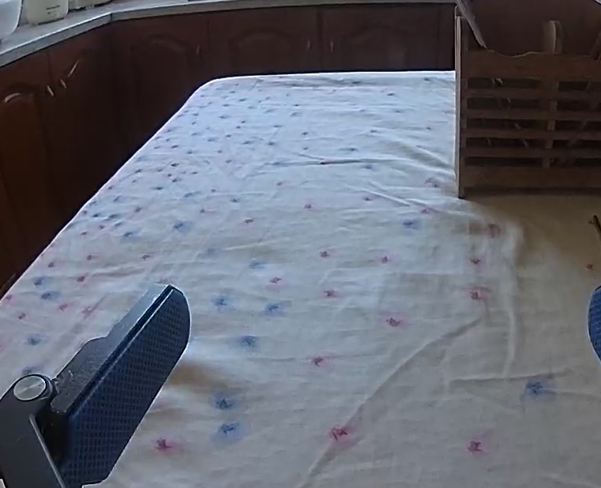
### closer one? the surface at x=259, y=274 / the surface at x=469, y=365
the surface at x=469, y=365

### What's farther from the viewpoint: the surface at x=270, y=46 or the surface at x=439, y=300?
the surface at x=270, y=46

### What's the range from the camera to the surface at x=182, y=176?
42.7 centimetres

